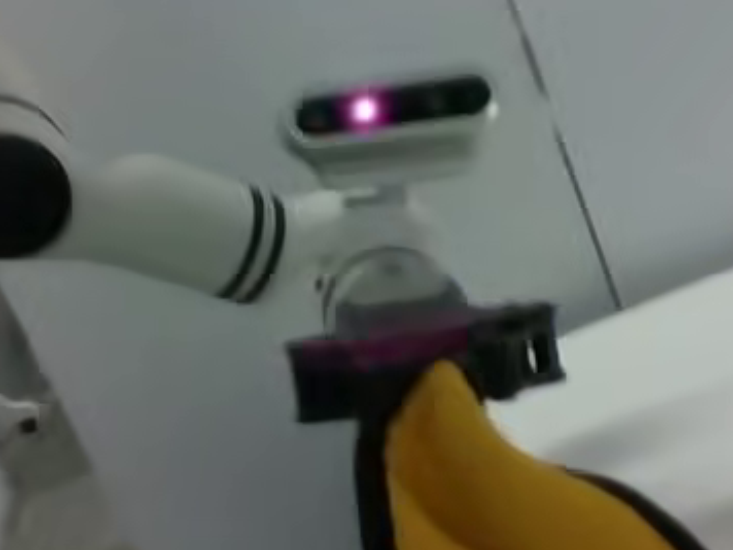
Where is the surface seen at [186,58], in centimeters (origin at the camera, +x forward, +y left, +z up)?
(82.7, 12.0, 14.4)

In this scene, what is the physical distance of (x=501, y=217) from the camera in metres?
0.888

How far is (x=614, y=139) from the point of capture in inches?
34.70

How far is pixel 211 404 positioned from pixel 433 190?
22.0cm

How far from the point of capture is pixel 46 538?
9.402 ft

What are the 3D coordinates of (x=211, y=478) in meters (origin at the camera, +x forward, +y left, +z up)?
(0.909, 0.112, -0.148)

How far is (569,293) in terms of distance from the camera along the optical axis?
911 millimetres

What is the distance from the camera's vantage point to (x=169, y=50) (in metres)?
0.824

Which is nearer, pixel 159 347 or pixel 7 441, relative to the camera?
pixel 159 347

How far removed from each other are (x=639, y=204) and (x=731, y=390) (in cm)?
21.2

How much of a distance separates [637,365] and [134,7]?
0.398m

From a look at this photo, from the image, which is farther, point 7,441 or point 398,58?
point 7,441

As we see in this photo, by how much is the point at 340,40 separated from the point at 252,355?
0.754ft

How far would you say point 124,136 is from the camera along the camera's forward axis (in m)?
0.836

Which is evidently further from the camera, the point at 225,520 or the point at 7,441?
the point at 7,441

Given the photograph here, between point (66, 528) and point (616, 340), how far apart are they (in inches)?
89.51

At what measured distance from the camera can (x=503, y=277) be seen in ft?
2.957

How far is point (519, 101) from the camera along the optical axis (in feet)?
2.840

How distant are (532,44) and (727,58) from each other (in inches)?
5.53

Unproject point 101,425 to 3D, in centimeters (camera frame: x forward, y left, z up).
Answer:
(88.6, 18.6, -10.6)

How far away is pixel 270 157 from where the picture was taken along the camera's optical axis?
33.61 inches
